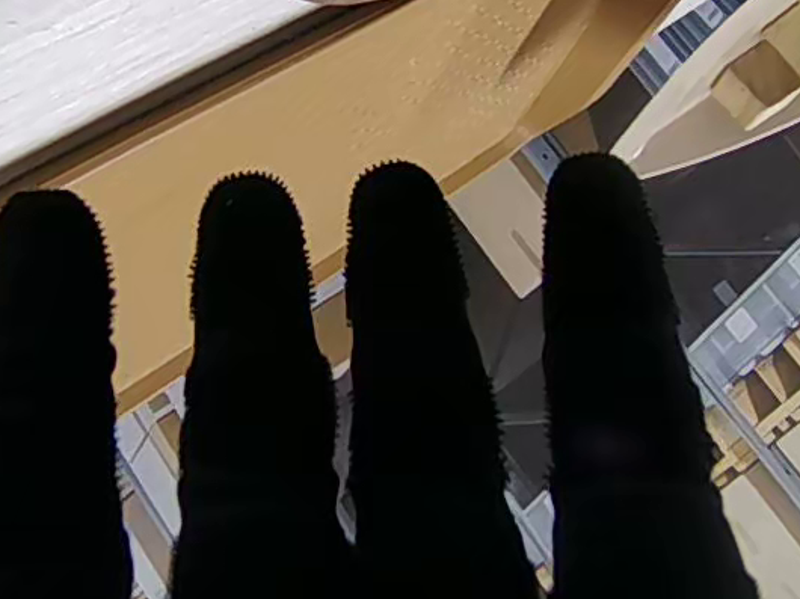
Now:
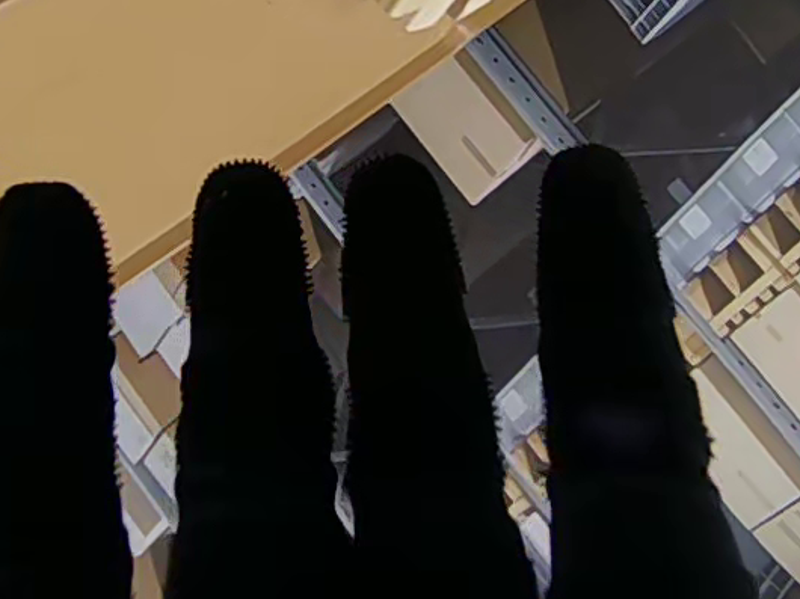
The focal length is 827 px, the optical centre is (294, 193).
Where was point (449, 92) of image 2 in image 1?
[503, 192]
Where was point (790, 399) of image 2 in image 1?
out of view
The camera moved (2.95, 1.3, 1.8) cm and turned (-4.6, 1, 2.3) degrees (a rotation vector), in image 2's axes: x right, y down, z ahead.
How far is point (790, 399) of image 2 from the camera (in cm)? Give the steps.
Match in image 1: out of view, so can't triangulate
Depth ~ 53.5 cm
